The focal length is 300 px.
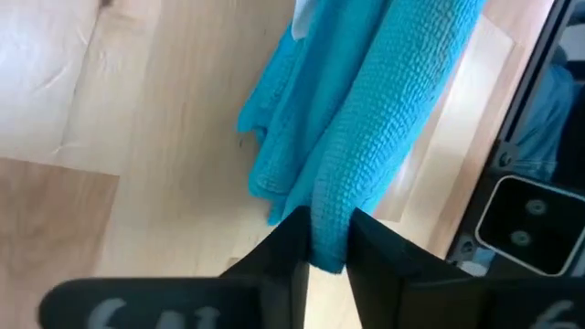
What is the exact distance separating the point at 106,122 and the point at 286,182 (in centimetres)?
6.2

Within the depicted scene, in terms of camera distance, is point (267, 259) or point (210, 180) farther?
point (210, 180)

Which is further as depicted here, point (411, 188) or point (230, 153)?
point (411, 188)

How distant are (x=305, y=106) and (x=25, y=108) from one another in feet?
0.274

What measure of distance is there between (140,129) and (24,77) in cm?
3.1

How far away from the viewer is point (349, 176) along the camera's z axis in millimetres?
88

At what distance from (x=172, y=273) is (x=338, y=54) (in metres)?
0.104

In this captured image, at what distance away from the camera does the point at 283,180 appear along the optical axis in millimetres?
112

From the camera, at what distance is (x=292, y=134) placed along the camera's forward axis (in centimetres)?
10.9

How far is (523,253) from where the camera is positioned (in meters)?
0.163

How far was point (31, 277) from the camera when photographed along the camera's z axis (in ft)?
0.310

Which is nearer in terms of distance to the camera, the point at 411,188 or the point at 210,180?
the point at 210,180

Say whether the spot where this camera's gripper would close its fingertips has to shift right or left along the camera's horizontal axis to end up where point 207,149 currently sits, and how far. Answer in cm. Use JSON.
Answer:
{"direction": "left", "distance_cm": 4.2}

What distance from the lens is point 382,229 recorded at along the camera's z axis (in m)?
0.083

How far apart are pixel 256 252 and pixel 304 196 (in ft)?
0.128

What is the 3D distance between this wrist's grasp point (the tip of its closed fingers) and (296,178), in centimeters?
1.8

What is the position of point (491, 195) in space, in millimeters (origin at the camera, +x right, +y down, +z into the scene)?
(121, 17, 181)

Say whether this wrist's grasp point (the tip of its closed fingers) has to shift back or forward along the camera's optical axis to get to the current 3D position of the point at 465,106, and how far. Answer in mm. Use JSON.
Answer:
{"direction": "forward", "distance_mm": 56}

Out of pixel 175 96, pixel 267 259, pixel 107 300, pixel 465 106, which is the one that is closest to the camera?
pixel 107 300

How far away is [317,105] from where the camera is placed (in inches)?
4.16

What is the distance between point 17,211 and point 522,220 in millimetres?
226

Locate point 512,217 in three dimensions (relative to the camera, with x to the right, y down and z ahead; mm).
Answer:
(126, 29, 170)

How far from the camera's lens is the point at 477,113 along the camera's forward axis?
0.567ft

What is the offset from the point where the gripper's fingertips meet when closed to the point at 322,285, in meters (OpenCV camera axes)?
(0.004, 0.044, 0.047)

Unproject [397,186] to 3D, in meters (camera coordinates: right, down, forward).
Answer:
(0.055, 0.011, 0.160)

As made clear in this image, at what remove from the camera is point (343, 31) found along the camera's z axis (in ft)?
0.332

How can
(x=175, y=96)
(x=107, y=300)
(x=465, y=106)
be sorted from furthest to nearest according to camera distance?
(x=465, y=106), (x=175, y=96), (x=107, y=300)
